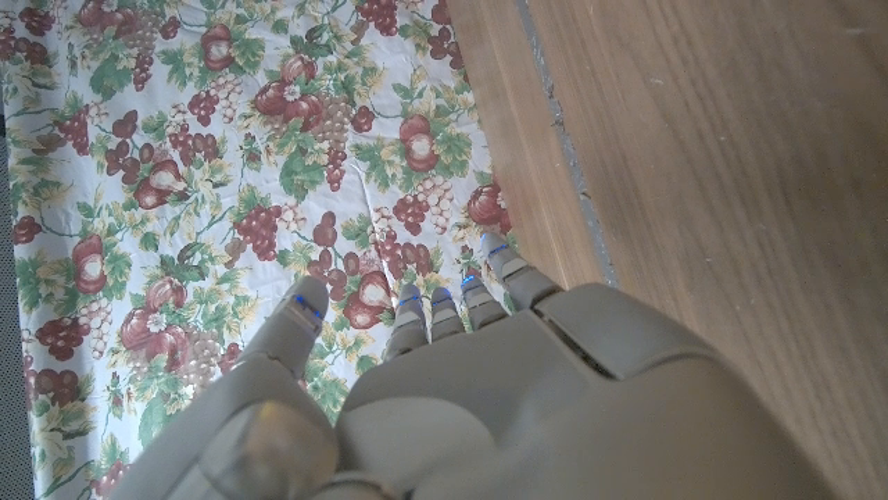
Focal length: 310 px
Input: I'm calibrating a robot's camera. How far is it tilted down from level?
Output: 0 degrees
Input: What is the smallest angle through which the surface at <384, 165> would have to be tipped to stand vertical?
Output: 2 degrees
